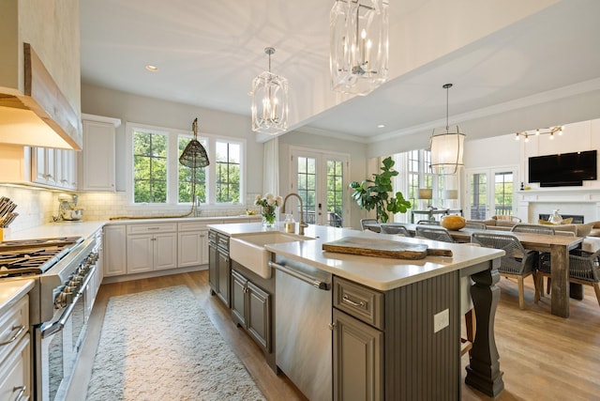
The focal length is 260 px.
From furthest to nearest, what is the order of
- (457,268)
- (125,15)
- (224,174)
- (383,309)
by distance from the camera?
(224,174) → (125,15) → (457,268) → (383,309)

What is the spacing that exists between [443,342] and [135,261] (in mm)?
4151

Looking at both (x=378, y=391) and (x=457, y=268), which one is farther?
(x=457, y=268)

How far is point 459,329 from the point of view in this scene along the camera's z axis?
1487 millimetres

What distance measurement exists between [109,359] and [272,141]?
4.32 metres

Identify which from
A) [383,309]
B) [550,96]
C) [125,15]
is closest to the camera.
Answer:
[383,309]

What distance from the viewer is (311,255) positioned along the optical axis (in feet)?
5.15

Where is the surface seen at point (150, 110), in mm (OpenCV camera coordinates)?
(-2603, -1567, 4605)

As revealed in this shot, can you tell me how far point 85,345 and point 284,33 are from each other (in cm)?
346

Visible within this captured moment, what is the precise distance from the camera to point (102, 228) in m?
3.70

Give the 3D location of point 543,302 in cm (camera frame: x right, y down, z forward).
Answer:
(290, 122, 315)

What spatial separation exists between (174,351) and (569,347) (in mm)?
3280

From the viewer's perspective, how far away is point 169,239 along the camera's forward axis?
4.26 meters

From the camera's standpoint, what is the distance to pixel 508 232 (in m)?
3.40

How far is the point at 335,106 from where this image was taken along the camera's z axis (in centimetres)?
345

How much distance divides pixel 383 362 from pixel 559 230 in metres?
4.21

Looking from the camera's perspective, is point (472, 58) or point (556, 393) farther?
point (472, 58)

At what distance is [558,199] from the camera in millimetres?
7184

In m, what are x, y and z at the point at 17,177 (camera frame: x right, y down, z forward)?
(-2.12, -0.17, 1.98)

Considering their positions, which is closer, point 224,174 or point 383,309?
point 383,309

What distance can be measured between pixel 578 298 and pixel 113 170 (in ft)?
21.4

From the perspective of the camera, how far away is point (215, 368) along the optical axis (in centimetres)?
198

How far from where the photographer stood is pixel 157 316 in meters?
2.85
